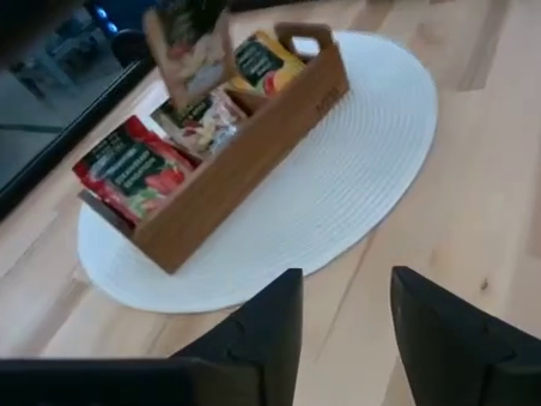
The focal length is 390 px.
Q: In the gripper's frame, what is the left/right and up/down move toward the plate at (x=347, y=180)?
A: 1.5 centimeters to the right, 2.0 centimeters down
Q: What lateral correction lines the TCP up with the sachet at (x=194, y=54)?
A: 9.3 centimeters to the left
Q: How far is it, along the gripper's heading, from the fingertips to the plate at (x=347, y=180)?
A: approx. 20.1 centimeters
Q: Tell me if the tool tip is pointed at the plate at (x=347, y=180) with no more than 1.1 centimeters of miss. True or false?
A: false
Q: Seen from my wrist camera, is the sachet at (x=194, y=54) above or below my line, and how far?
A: 7.1 centimeters up
